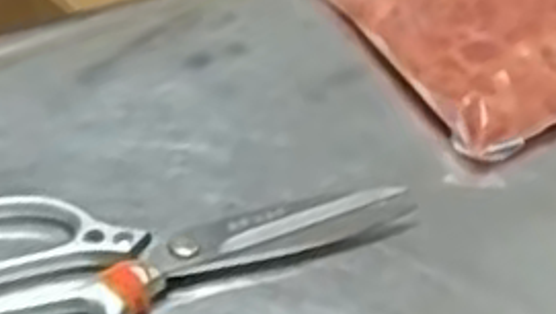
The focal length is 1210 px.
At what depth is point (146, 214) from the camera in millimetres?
553

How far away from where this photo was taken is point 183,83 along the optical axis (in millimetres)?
611

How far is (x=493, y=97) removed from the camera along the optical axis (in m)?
0.583

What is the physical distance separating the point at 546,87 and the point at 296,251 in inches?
6.10

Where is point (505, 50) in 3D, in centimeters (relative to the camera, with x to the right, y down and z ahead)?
(11.5, -5.4, 60.3)

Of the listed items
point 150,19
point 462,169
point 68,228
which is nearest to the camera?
point 68,228

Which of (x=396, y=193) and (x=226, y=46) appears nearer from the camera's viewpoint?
(x=396, y=193)

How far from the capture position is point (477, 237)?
557 millimetres

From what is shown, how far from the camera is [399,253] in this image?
0.544 m

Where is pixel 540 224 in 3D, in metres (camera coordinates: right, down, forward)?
(0.124, 0.032, 0.566)

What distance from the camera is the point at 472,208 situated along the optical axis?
0.574m

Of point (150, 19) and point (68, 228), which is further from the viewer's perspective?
point (150, 19)

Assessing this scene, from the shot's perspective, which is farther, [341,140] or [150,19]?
[150,19]

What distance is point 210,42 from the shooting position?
0.640 m

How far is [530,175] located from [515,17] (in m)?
0.086

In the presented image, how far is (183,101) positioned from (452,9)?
148 mm

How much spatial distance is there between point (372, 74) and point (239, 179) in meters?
0.098

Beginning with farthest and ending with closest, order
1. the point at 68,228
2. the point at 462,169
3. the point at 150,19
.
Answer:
the point at 150,19 → the point at 462,169 → the point at 68,228

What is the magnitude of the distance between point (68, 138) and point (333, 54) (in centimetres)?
14.2

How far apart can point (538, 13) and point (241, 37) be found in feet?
0.516

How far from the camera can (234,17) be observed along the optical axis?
658 mm

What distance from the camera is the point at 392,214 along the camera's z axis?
1.807 ft

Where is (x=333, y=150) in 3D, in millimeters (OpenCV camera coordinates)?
(27, -3, 593)
